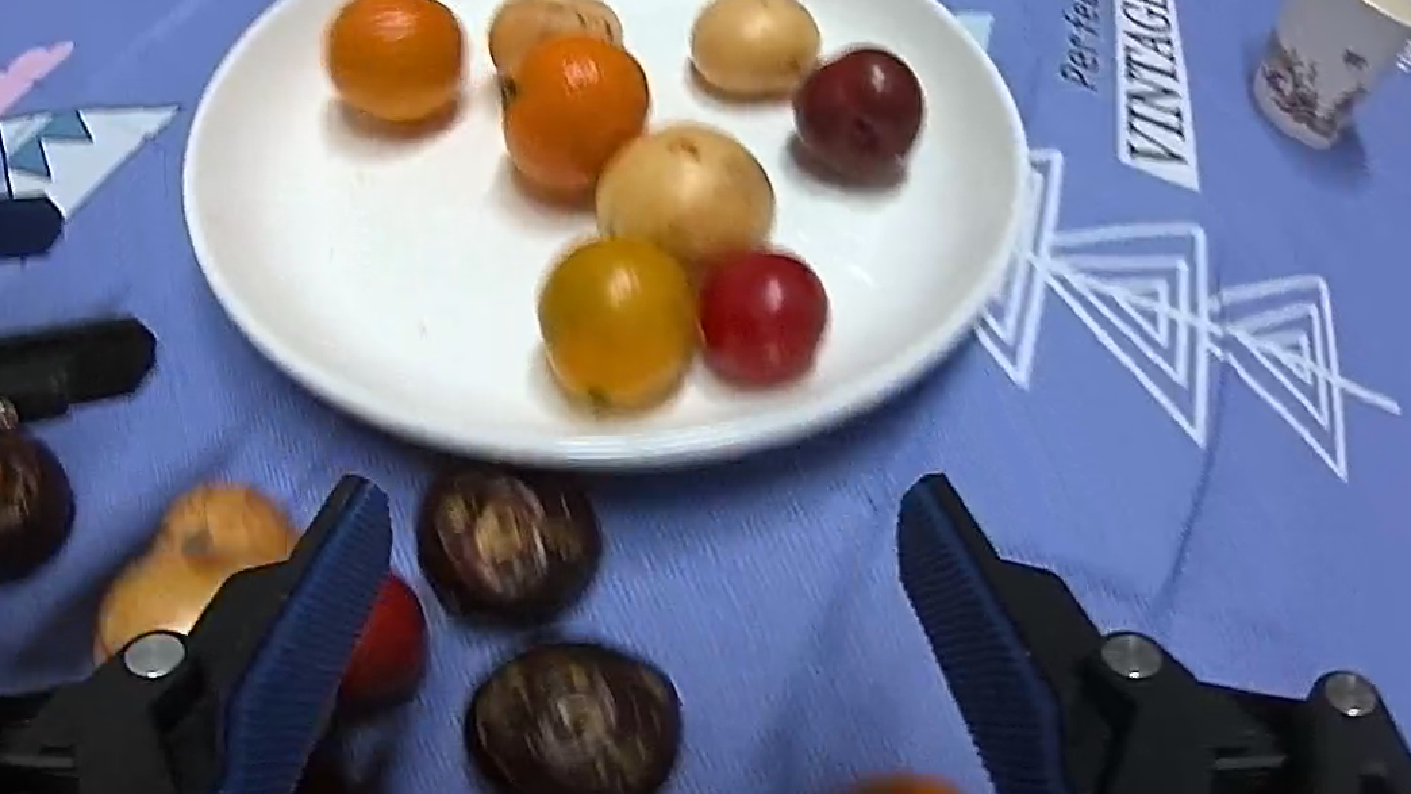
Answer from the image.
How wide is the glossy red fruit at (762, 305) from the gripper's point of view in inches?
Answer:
1.1 inches
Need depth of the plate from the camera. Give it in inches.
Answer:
9.0 inches
